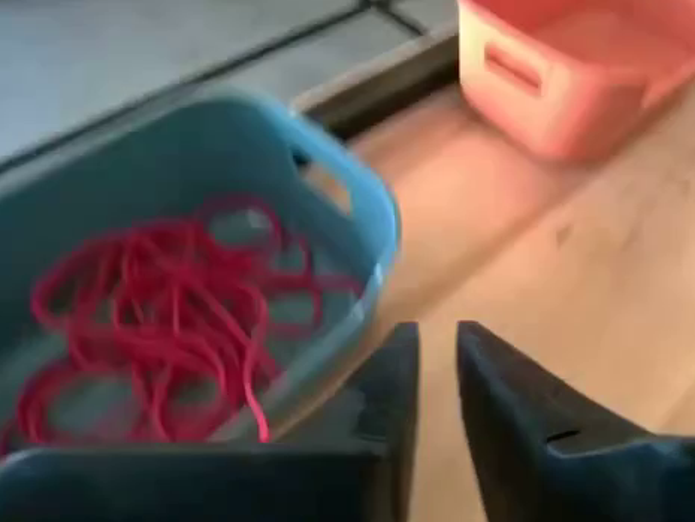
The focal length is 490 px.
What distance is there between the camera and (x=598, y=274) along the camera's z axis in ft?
0.644

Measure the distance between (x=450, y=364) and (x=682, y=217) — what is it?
136 millimetres

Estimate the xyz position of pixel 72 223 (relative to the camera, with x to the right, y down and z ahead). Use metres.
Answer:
(-0.093, -0.013, 0.174)

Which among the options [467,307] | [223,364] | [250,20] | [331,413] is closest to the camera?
[331,413]

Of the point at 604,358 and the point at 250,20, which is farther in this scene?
the point at 250,20

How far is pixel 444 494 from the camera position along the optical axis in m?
0.154

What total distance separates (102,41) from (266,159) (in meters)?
2.006

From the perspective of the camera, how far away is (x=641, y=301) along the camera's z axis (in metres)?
0.188

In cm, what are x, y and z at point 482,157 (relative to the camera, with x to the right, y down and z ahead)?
(6.8, -5.2, 23.8)

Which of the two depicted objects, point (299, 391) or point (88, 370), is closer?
point (299, 391)

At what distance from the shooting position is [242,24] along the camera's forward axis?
187.6 cm

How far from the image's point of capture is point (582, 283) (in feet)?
0.638

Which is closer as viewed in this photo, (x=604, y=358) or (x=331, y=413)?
(x=331, y=413)

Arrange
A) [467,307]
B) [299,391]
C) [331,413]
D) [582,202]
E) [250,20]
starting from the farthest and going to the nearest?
[250,20] → [582,202] → [467,307] → [299,391] → [331,413]

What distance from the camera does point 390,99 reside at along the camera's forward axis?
0.250 m

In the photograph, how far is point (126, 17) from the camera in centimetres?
193.2

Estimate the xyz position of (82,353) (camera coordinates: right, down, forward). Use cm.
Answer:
(-9.1, 3.2, 17.8)

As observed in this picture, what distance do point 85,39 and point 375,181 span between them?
2.102 m

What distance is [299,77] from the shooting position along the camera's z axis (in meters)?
1.682

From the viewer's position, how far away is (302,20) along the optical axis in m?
1.883

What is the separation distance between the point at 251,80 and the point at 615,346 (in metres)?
1.691

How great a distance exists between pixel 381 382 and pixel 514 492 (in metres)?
0.025
